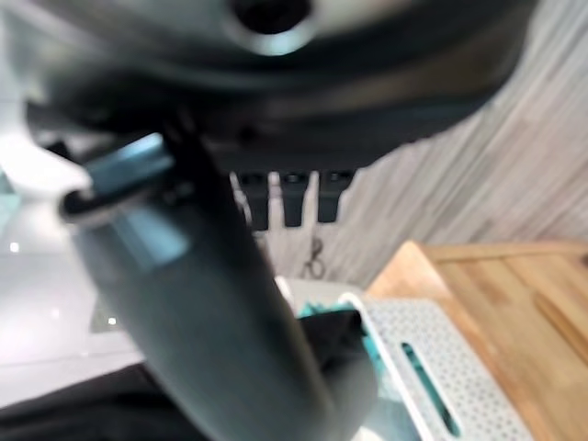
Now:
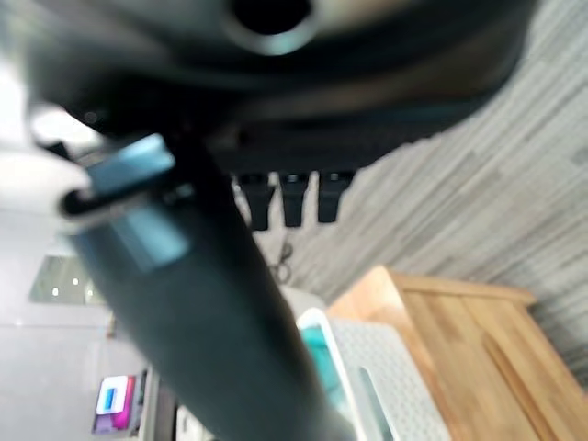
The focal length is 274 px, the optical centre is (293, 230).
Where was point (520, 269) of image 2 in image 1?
[567, 219]
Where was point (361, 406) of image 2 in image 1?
[408, 380]
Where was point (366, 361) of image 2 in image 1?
[407, 336]
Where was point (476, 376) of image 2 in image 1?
[530, 337]
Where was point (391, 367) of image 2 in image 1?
[435, 338]
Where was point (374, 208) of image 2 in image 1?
[398, 185]
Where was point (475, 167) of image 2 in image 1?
[498, 121]
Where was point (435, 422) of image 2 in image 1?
[491, 388]
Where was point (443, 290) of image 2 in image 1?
[481, 255]
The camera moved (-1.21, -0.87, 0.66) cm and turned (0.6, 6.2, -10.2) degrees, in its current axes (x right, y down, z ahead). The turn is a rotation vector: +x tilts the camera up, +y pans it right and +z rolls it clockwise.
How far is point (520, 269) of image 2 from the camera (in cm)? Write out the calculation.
Match in image 1: (567, 219)
Lens distortion: small
With the camera's turn undone = (567, 219) rotated by (-0.6, -6.2, 10.2) degrees = (511, 264)
Parallax in x = 511 - 520 = -9 px, too small to triangulate
Estimated depth ≈ 63.3 cm
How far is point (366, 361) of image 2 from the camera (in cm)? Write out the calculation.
Match in image 1: (407, 336)
Lens distortion: small
With the camera's turn undone = (407, 336) rotated by (-0.6, -6.2, 10.2) degrees = (354, 351)
Parallax in x = 354 - 366 = -12 px
Pixels from centre = 354 - 293 = 61 px
Depth = (focal length * move right - pixels from centre * move ahead) / parallax = (274 * (-1.21) - 61 * 0.66) / (-12) = (-331.54 - 40.26) / (-12) = -371.8 / (-12) = 31.0 cm
